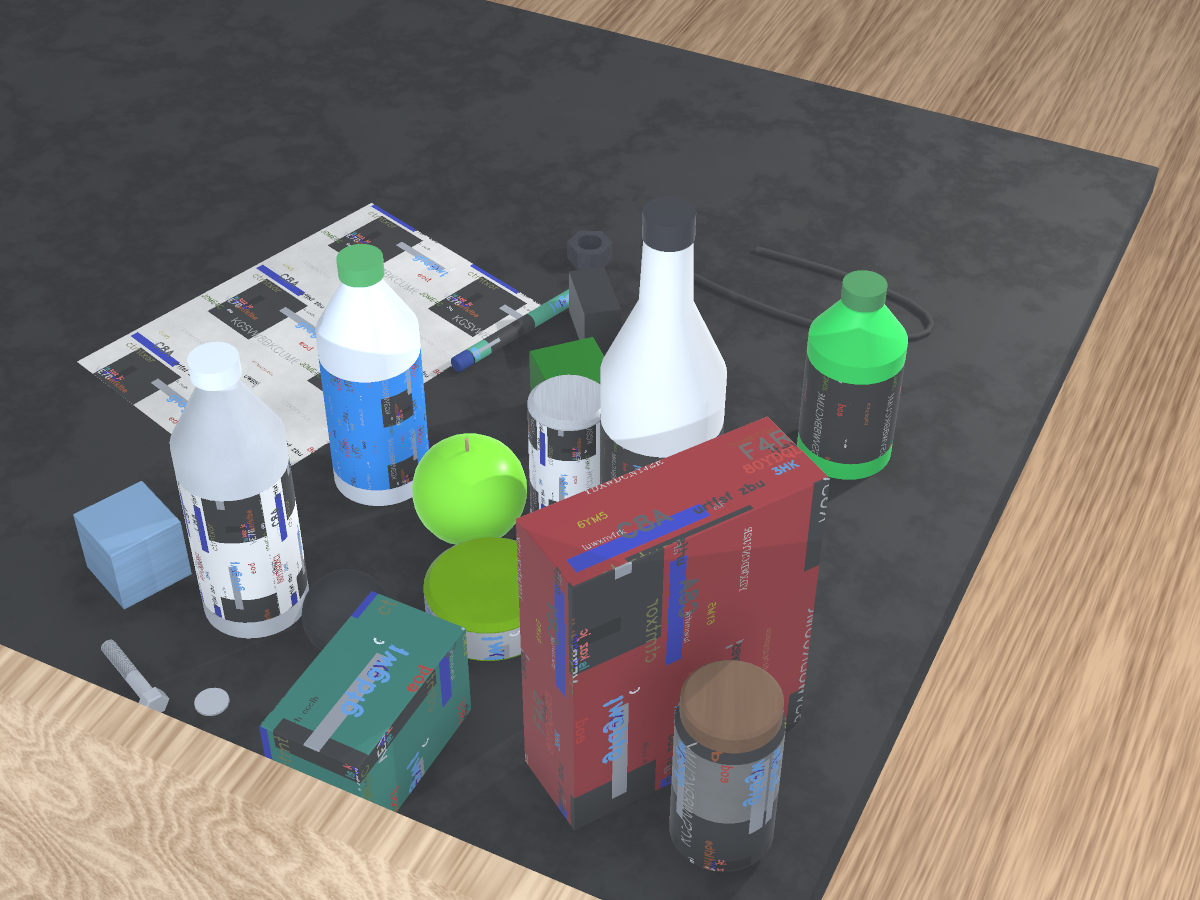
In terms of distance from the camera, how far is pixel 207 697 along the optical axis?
1.124 meters

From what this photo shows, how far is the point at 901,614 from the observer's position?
1181 millimetres

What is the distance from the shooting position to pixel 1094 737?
188.5 centimetres

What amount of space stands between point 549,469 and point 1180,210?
5.706 feet

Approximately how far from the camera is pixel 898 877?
5.759 feet

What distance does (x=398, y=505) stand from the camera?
1256mm

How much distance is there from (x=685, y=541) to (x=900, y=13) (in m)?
2.285

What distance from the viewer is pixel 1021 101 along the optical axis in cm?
282.7

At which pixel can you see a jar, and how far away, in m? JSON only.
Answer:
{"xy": [726, 765], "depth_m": 0.960}

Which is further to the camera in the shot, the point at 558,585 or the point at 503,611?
the point at 503,611

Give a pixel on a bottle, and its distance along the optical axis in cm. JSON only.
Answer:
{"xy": [853, 381], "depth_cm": 121.7}

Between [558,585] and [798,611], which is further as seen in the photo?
[798,611]

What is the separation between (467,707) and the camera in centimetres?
111.2

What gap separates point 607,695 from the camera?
98.7cm

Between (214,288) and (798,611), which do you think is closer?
(798,611)

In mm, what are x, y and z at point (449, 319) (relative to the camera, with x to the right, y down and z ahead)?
(-119, -103, 1412)

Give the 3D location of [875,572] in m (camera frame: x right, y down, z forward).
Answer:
(0.186, 0.083, 1.210)

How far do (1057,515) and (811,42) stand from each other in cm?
113.5

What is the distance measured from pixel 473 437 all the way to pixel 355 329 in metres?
0.110
